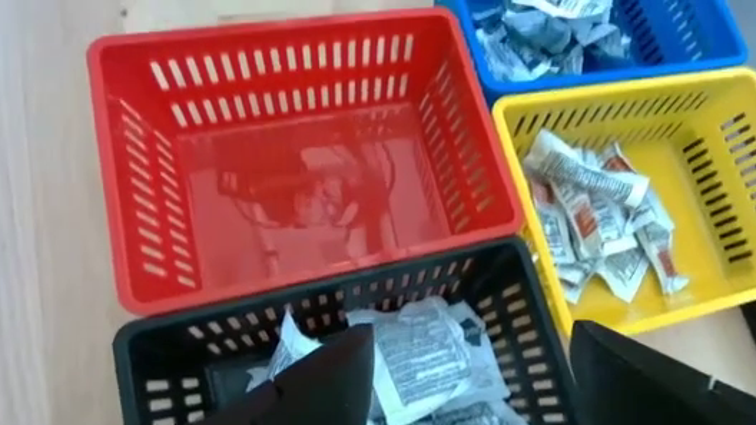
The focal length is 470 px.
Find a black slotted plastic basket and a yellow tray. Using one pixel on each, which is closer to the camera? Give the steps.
Black slotted plastic basket: at (186, 352), depth ≈ 18.3 cm
Yellow tray: at (696, 126), depth ≈ 26.6 cm
Depths: 18.3 < 26.6
Answer: black slotted plastic basket
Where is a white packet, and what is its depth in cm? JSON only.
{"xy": [421, 369], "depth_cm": 18.9}
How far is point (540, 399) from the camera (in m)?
0.195
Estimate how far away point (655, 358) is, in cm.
8.2
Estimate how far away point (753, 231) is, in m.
0.248
